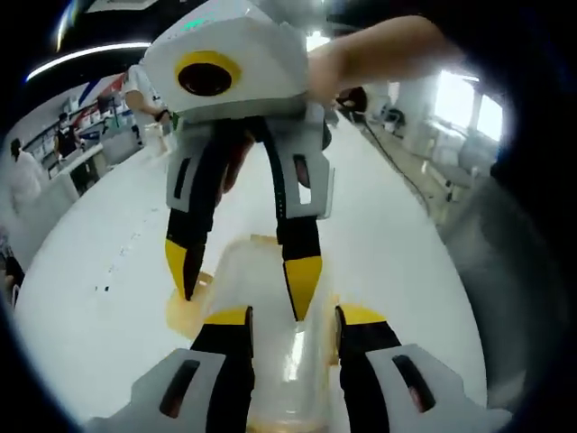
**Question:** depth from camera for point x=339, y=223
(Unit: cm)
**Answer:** 32.8 centimetres

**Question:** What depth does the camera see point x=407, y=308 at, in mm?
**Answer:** 197 millimetres

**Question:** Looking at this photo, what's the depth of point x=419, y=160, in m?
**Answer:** 2.911 metres

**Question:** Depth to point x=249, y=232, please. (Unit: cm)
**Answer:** 30.4 centimetres

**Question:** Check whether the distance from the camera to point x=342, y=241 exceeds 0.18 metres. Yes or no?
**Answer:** yes

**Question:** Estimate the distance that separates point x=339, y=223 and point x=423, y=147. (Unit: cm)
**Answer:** 375.1 centimetres

